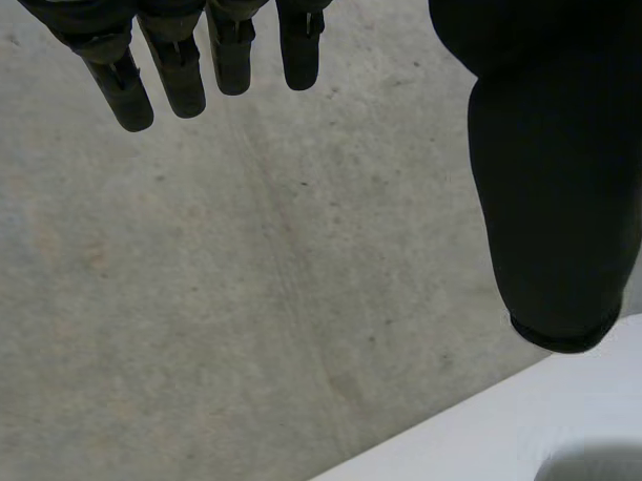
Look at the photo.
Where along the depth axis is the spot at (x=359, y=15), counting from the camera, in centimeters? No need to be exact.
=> 76 centimeters.
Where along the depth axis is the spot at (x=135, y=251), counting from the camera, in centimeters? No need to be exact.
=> 58 centimeters.
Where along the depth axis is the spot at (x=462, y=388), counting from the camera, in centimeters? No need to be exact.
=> 69 centimeters.
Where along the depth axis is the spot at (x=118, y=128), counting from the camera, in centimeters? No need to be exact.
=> 60 centimeters.
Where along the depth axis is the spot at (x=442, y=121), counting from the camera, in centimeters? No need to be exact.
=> 77 centimeters.
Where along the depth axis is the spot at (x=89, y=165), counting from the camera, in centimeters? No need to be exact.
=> 58 centimeters.
